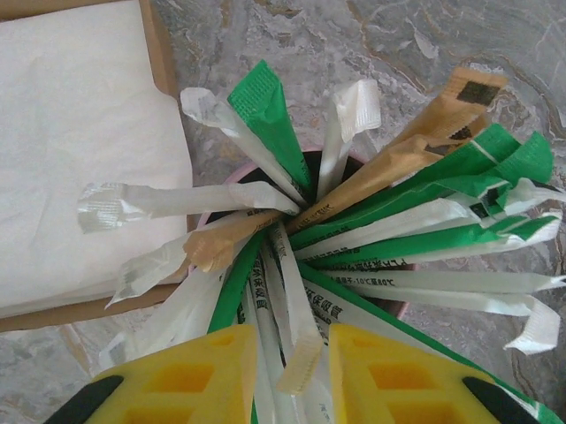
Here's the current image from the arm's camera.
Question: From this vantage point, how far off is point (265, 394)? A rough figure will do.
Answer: I'd say 115 mm.

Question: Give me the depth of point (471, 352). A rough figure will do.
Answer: About 348 mm.

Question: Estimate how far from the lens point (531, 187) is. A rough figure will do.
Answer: About 95 mm from the camera.

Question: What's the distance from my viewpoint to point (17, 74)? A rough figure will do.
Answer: The depth is 240 mm.

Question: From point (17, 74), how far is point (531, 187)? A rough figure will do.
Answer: Just about 308 mm.

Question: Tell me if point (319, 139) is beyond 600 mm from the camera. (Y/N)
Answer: N.

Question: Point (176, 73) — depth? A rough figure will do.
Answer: The camera is 281 mm from point (176, 73).

